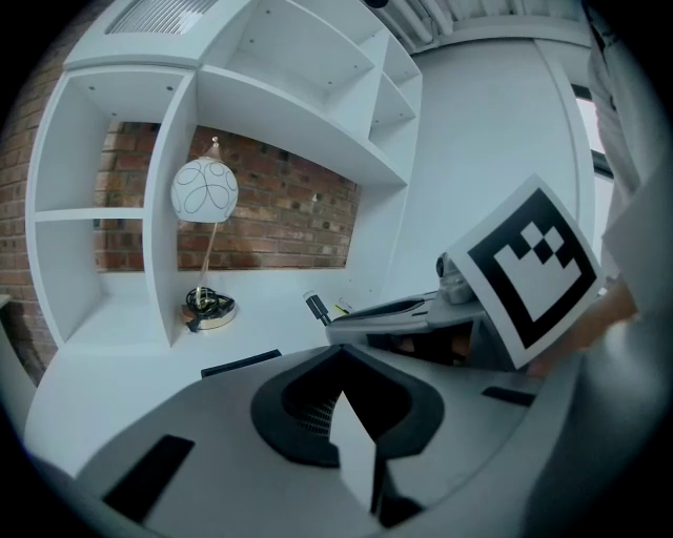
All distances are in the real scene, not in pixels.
Let me check the distance from the spot at pixel 413,210 to the spot at pixel 382,299.
Answer:
~392 millimeters
Let me check the distance from the spot at pixel 264,178 to the spot at pixel 423,200.
Answer:
~593 millimeters
Let me check the distance from the spot at pixel 470,159 to the spot at pixel 450,299.
Answer:
~662 millimeters
Estimate the camera's range to the spot at pixel 374,128.
Answer:
~628 millimeters
Work out how far the spot at pixel 450,299 is from the camera's viewpoint.
Answer:
~76 millimeters
Could you estimate how far the spot at pixel 423,200 is from the camera?
Answer:
~538 millimeters
What's the z-distance of the spot at pixel 413,210 from the camera?
Answer:
~567 millimeters
